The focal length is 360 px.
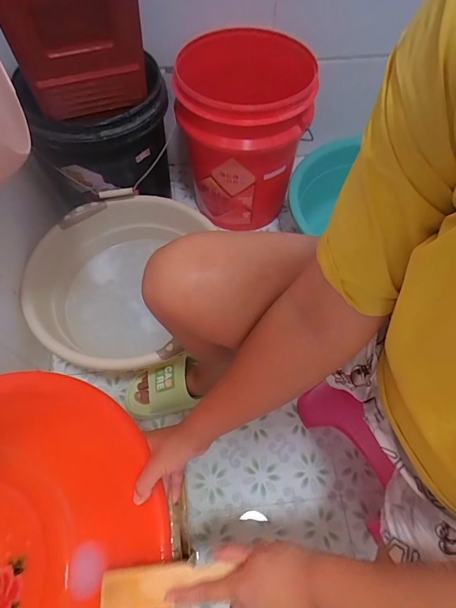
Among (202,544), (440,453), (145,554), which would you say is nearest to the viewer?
(440,453)

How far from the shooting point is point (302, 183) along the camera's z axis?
37.01 inches

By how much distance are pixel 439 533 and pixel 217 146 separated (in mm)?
755

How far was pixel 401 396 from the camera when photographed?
13.05 inches

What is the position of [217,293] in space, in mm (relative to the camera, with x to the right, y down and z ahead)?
(-10, -10, 369)

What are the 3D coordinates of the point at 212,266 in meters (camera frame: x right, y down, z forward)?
(-0.016, -0.039, 0.365)

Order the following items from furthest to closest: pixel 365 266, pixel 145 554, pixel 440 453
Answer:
pixel 145 554, pixel 440 453, pixel 365 266

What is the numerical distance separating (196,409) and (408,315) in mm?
264

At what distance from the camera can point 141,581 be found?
0.393 metres

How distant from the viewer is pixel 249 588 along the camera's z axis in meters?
0.364

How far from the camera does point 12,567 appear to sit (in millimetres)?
386

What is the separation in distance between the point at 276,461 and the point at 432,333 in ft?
1.825

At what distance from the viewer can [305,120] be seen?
0.769 meters

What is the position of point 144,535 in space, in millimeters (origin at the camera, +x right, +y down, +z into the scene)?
(-104, 288, 444)

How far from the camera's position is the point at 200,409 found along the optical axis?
42.0 cm

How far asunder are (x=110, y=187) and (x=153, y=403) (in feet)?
1.647

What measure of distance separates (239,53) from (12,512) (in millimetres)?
944

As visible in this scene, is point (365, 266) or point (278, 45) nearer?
point (365, 266)

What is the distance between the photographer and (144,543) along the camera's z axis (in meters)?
0.443

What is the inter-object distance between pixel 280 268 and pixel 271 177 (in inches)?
22.21

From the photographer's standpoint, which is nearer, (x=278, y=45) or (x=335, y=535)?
(x=335, y=535)

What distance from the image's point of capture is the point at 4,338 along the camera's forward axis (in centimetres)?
66.1
